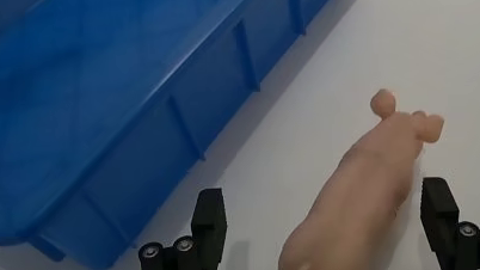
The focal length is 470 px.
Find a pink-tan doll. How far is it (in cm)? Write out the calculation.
Location: (364, 170)
Edges: (325, 185), (397, 221)
Span in the image = sqrt((397 - 325)**2 + (221 - 185)**2) = 80 px
Real span ~ 2.9 cm
Distance from the camera = focal length * real span / span in the image = 470 * 2.9 / 80 = 17.0 cm
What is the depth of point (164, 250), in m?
0.146
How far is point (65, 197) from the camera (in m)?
0.142
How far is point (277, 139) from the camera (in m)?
0.233
